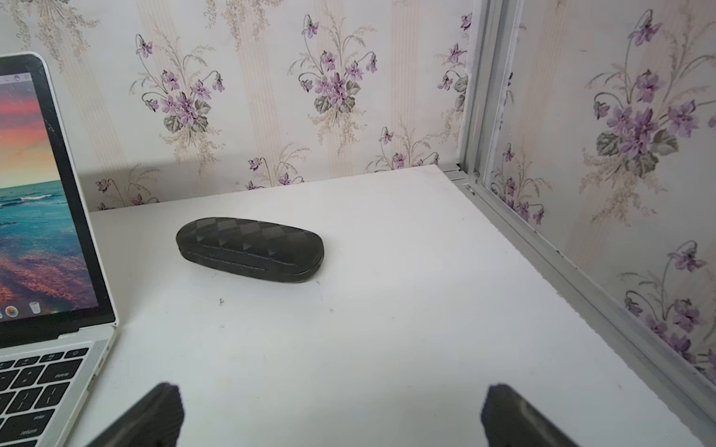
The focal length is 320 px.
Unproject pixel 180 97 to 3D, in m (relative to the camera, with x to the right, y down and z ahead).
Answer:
(-0.250, -0.165, 0.419)

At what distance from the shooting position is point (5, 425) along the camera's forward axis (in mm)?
193

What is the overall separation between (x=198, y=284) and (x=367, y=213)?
0.679 feet

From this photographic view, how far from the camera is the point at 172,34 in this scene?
385 millimetres

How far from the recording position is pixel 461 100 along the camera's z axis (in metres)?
0.514

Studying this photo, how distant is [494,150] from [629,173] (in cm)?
19.7

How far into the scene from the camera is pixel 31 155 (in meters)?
0.214

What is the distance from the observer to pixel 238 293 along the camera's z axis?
292mm

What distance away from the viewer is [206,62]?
0.407 metres

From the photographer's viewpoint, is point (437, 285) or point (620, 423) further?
point (437, 285)

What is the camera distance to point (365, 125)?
0.498 m

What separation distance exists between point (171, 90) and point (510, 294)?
1.537 feet

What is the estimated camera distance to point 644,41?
0.305 meters

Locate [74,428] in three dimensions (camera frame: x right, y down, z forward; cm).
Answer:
(-19.1, 12.8, 19.5)

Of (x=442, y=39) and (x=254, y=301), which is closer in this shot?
(x=254, y=301)

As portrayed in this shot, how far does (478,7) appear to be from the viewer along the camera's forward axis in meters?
0.454

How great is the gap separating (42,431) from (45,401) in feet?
0.074

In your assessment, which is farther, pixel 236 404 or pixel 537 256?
pixel 537 256

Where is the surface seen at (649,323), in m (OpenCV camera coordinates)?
(0.266, 0.086, 0.321)

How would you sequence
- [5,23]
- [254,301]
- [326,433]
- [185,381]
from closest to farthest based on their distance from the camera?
[326,433] < [185,381] < [254,301] < [5,23]

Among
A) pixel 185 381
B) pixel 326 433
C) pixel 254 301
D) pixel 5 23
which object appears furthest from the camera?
pixel 5 23

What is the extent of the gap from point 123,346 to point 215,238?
0.112 metres

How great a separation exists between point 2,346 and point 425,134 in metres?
0.552
